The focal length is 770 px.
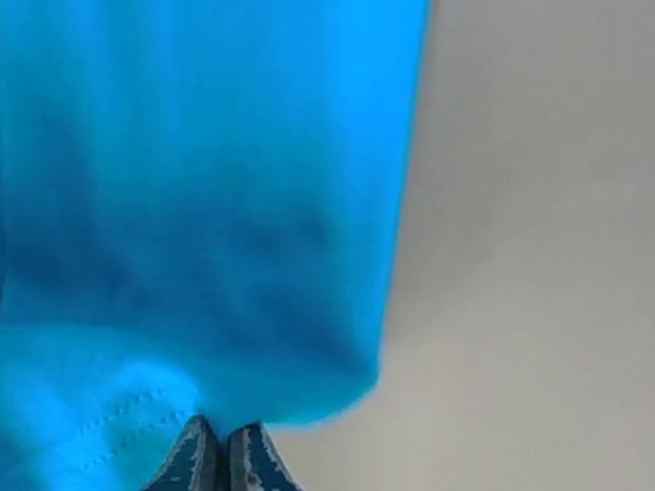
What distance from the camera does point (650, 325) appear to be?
21.9cm

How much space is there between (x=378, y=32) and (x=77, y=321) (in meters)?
0.113

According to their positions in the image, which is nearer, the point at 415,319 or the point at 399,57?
the point at 399,57

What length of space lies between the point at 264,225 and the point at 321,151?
0.082 ft

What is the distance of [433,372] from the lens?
230mm

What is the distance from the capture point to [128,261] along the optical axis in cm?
21.1

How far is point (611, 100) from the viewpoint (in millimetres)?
202

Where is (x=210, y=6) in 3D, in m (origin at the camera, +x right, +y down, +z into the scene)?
(-0.030, -0.060, 0.197)

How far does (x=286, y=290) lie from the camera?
21.4 centimetres

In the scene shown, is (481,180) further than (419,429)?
No

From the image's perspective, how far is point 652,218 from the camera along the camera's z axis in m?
0.210

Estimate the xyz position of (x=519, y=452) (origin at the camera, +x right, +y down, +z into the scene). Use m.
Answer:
(0.058, 0.063, 0.235)

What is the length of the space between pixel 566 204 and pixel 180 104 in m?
0.105

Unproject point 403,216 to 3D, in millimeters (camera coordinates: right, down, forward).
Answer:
(20, -8, 216)

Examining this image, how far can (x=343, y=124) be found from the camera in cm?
20.5

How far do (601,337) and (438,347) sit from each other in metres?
0.044

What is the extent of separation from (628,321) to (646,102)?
59mm

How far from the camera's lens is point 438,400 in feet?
0.762

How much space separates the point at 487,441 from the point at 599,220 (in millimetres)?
73

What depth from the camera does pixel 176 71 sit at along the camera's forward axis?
201mm
